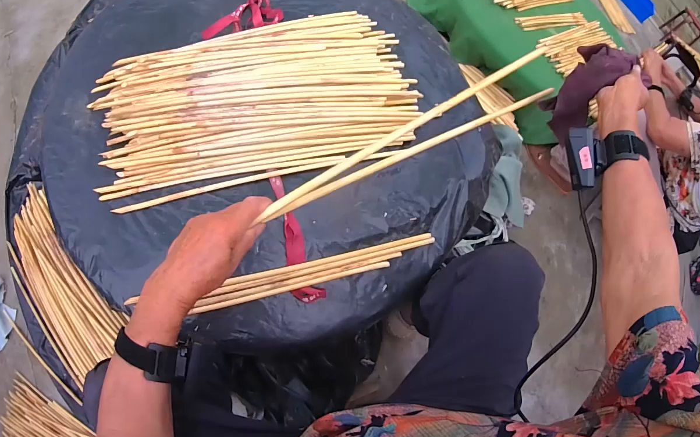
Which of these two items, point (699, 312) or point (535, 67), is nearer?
point (535, 67)

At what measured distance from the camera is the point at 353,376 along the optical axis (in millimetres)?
727

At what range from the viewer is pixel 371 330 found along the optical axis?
79.9 centimetres

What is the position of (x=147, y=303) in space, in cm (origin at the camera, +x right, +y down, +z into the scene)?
(-18.9, 8.2, 28.9)

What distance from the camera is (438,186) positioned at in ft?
2.09

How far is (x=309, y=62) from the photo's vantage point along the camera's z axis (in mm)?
610

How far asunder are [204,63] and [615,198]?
0.65 meters

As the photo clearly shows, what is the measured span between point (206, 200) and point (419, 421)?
44.8 cm

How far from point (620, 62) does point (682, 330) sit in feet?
1.17

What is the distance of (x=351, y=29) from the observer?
0.67 meters

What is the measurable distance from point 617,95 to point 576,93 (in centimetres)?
6.6

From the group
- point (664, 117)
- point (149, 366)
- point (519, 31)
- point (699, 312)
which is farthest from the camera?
point (699, 312)

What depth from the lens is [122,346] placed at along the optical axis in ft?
0.89

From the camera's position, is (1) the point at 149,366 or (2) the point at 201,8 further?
(2) the point at 201,8

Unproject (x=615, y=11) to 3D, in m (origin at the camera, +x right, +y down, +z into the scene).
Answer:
(1.828, -1.406, 1.649)

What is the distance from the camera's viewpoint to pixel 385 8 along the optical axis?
739 mm

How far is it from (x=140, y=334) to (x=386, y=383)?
24.91 inches

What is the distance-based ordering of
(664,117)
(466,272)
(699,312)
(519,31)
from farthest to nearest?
(699,312), (519,31), (664,117), (466,272)

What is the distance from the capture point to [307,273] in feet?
1.83

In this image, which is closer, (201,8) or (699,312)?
(201,8)

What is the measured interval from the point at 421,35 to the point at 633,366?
0.78 meters

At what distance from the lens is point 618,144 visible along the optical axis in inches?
11.85

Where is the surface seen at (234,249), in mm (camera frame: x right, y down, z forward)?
(-111, 31, 331)
